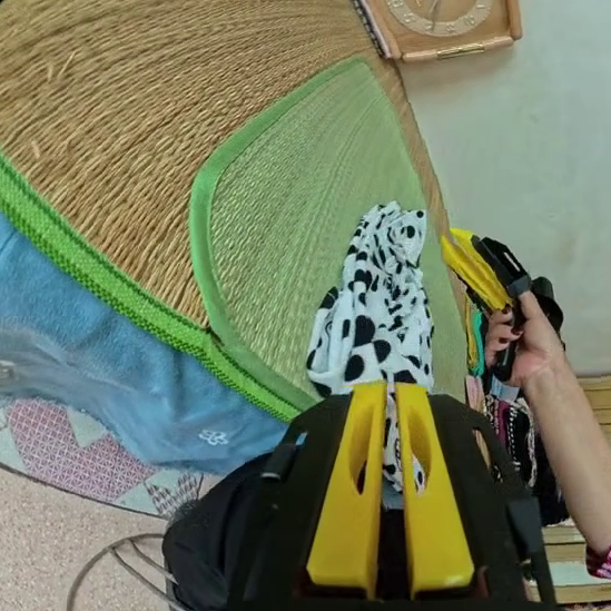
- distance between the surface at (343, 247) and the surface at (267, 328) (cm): 21.1
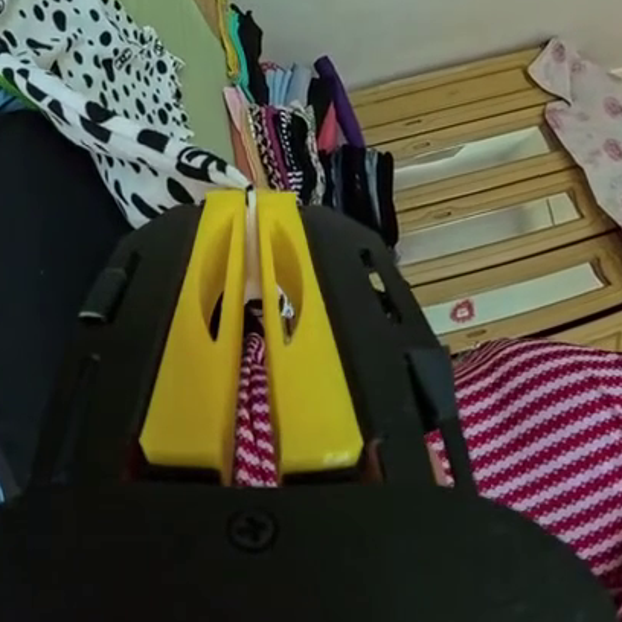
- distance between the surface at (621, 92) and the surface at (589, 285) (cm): 135.4
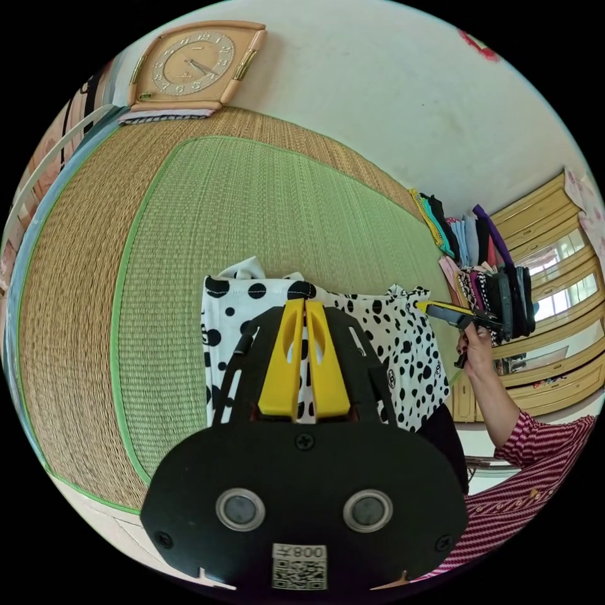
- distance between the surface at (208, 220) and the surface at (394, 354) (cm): 51.6
